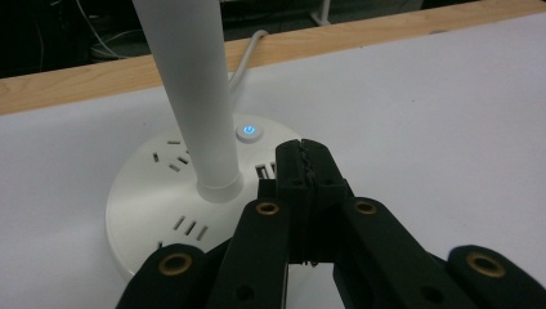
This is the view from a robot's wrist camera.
(1) I want to know how far the spot at pixel column 48, row 76 is from the spot at pixel column 83, row 74. [centimeters] Just the number.
Solution: 3.3
(2) Check whether the distance from the camera to the spot at pixel column 300, row 271 exceeds 6 cm. Answer yes or no.
Solution: yes
(3) closer to camera: the spot at pixel column 83, row 74 or the spot at pixel column 268, row 18?
Solution: spot at pixel column 83, row 74
(4) I need the actual distance from the spot at pixel column 191, row 183 to the spot at pixel column 268, row 18, not the on-screen one. [centimeters] Just the number.
Solution: 165.5
